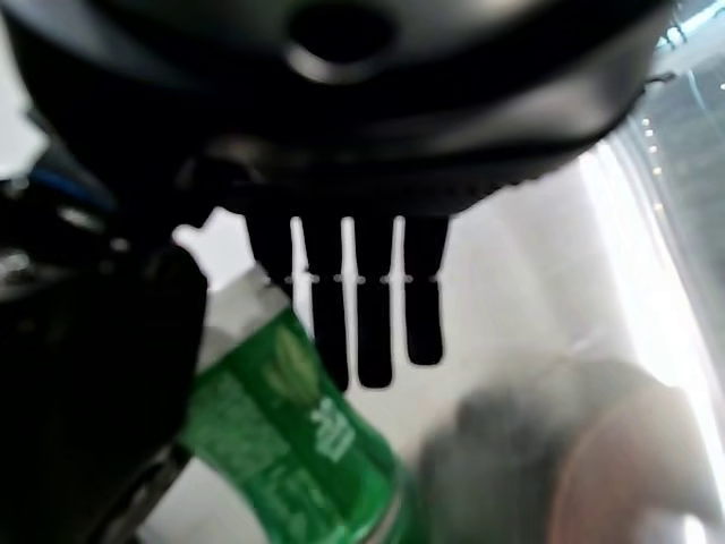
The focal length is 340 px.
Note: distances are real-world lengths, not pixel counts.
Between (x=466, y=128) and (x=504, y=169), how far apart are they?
0.013 metres

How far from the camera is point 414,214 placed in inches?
3.38

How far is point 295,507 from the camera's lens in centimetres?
6.6

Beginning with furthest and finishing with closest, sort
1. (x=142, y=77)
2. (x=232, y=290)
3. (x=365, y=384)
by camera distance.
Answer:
(x=365, y=384) > (x=232, y=290) > (x=142, y=77)

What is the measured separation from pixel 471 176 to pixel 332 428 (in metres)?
0.058

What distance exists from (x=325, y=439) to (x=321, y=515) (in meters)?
0.014

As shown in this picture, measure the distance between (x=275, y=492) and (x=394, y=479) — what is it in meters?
0.028

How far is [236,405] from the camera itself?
0.203 ft

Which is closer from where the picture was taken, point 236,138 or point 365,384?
point 236,138

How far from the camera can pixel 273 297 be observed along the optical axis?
0.225 ft

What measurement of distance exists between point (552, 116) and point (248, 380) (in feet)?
0.226

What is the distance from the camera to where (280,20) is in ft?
0.153

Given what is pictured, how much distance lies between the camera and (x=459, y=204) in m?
0.076

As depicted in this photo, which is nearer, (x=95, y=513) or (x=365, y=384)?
(x=95, y=513)

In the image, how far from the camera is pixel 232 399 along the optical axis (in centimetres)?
6.2

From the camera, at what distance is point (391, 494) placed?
75 mm

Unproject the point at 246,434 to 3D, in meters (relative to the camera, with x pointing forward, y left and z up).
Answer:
(0.064, 0.021, -0.028)

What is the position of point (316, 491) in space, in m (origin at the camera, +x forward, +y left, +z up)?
(0.068, 0.009, -0.041)

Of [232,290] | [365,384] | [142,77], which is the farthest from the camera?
[365,384]

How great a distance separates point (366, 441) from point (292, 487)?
18mm

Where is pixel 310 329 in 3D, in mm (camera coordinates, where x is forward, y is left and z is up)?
(125, 19, -17)

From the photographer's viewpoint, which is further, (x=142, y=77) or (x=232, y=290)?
(x=232, y=290)

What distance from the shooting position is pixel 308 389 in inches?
2.71
